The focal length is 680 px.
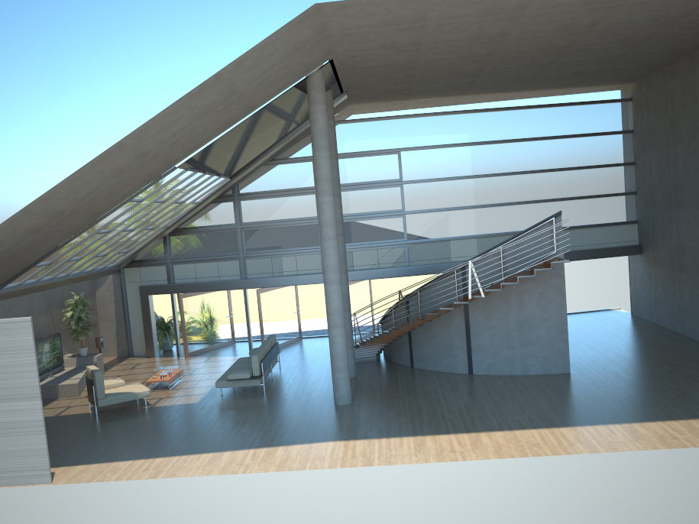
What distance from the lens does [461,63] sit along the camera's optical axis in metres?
15.4

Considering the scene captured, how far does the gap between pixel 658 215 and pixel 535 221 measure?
3373mm

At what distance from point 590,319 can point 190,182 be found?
43.2 feet

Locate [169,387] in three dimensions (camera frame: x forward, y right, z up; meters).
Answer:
(16.77, -4.49, -3.13)

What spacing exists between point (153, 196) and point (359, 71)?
17.7ft

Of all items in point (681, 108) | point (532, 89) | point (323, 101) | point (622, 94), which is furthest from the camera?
point (622, 94)

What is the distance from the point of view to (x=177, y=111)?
10.9 metres

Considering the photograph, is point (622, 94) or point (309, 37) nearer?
point (309, 37)

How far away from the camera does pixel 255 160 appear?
733 inches

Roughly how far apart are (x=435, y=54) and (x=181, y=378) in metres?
10.2

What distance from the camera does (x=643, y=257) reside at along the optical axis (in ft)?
67.9

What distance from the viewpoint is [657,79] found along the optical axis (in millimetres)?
18736

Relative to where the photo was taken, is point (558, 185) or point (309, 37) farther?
point (558, 185)

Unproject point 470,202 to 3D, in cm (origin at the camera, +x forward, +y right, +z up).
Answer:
(2034, 363, 179)

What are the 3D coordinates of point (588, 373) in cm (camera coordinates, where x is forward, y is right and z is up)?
(1511, 531, -247)

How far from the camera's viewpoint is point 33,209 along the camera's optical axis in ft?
36.0

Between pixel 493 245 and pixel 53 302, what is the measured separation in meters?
12.9

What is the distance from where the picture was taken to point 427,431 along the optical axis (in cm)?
1203

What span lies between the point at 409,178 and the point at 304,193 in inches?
124

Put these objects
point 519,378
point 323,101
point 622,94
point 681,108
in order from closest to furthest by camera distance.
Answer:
point 323,101 → point 519,378 → point 681,108 → point 622,94

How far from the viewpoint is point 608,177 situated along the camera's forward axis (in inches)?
819

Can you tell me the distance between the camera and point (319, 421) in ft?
43.2

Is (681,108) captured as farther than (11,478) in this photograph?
Yes
